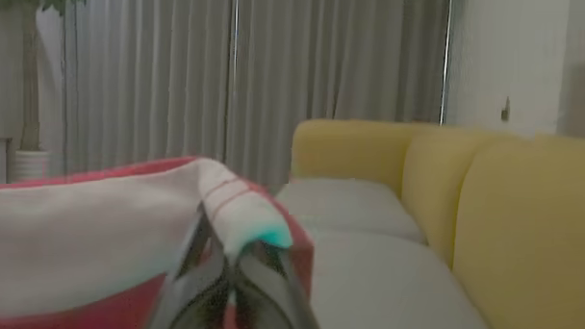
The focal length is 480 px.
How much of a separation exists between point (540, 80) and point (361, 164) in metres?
1.07

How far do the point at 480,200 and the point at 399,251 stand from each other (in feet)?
0.79

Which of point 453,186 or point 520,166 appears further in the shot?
point 453,186

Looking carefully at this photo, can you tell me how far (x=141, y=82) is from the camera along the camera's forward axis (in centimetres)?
367.6

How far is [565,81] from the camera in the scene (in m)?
1.54

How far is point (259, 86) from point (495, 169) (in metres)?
2.61

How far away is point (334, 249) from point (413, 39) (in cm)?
254.8

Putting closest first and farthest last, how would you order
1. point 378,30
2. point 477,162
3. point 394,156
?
point 477,162
point 394,156
point 378,30

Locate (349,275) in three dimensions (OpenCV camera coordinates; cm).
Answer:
(12.1, 24.0, 104.8)

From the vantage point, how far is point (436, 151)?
1769 mm

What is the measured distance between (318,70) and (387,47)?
1.612ft

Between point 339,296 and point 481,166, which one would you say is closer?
point 339,296

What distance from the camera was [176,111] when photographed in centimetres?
366.8

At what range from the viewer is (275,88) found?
356.3cm

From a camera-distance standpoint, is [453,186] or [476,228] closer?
[476,228]

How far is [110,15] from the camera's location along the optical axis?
3.65 m

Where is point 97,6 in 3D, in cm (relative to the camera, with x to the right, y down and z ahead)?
(-155.5, -127.2, 364.8)

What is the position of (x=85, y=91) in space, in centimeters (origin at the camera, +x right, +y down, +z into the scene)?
(-170.0, -60.0, 373.4)

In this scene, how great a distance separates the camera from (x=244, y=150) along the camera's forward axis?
11.912 ft

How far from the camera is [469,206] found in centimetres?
128.3

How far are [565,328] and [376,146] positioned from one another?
6.423ft

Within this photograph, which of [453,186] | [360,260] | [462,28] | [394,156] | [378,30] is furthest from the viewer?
[378,30]

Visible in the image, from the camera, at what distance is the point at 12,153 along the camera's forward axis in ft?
9.07
